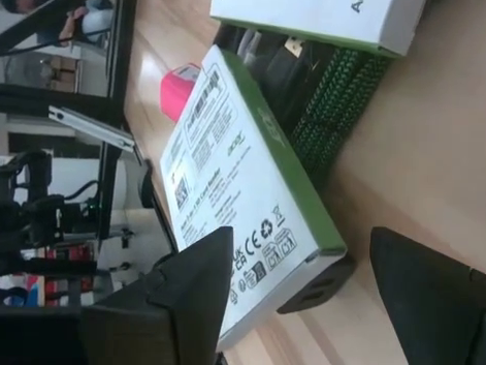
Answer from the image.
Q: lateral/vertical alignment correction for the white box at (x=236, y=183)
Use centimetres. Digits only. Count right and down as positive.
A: -2.5, -0.7
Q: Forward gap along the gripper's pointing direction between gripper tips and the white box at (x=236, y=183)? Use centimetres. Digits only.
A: 3.1
